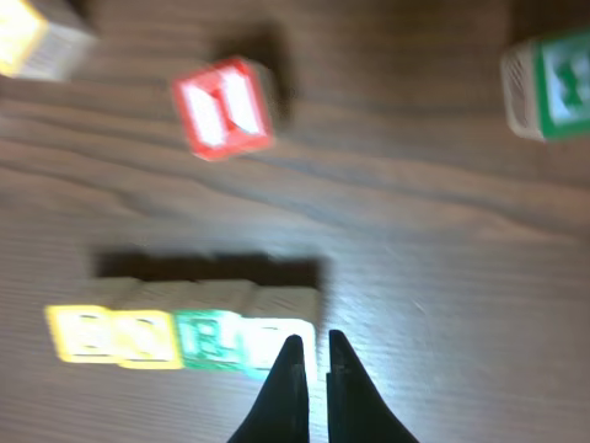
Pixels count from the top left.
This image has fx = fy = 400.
how far is it the point at (569, 295) to the point at (550, 330)
(in millimetres) Leave out the unit.
18
If I drew a straight line from the point at (47, 236) to the point at (107, 231), how long would it be (millimetres)? Leave out the unit.
36
From the camera's viewpoint, is the point at (569, 295) closer in than the point at (273, 404)?
No.
